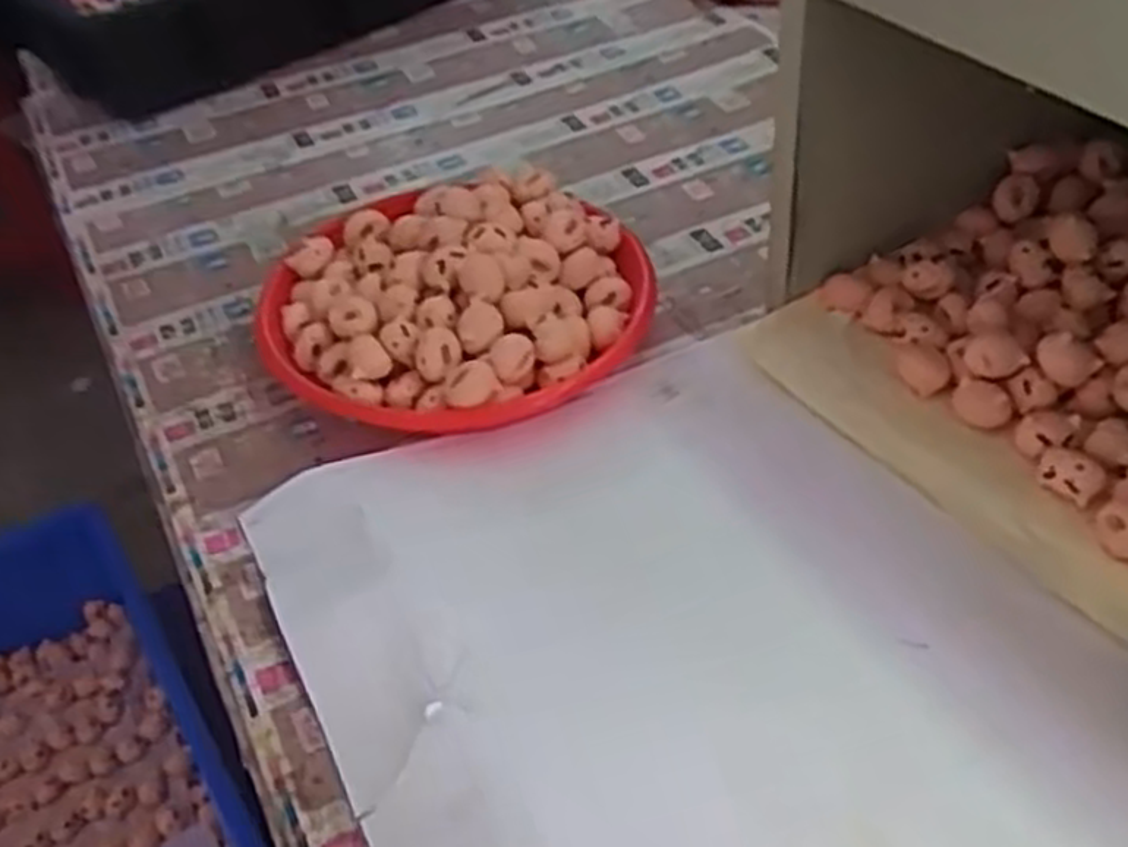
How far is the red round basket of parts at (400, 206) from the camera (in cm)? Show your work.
Opposite edges: (264, 282), (637, 348)
Actual size ≈ 23.3 cm
Size in pixels = √((637 - 264)² + (348 - 282)²) = 379 px
Focal length ≈ 1140 px
Depth = focal length · actual size / size in pixels = 1140 · 23.3 / 379 = 70.1 cm
